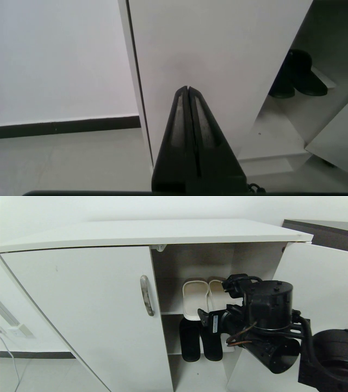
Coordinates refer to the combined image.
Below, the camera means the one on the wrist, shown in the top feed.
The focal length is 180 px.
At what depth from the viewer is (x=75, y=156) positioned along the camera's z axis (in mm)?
755

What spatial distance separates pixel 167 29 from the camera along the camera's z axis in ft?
0.82

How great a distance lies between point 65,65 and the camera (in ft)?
2.02

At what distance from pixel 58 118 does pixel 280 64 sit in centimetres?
84.6

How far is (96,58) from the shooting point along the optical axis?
1.998 feet

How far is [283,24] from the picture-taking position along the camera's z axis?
0.895ft

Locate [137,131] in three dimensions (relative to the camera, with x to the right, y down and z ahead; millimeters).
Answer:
(-171, 147, 843)

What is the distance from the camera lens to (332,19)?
50.3cm

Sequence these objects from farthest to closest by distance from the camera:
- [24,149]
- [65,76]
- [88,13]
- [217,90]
[24,149] → [65,76] → [88,13] → [217,90]

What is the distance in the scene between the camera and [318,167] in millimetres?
736

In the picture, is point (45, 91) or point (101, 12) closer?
point (101, 12)

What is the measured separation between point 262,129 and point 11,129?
41.73 inches

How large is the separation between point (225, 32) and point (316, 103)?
19.61 inches

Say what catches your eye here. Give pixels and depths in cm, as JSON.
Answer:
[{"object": "black slippers", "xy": [299, 79], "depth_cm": 48.8}]

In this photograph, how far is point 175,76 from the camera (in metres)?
0.31

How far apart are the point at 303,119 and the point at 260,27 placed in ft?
1.68

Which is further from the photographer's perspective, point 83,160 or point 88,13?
point 83,160

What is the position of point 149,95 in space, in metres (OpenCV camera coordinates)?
(-0.044, -0.009, 0.325)
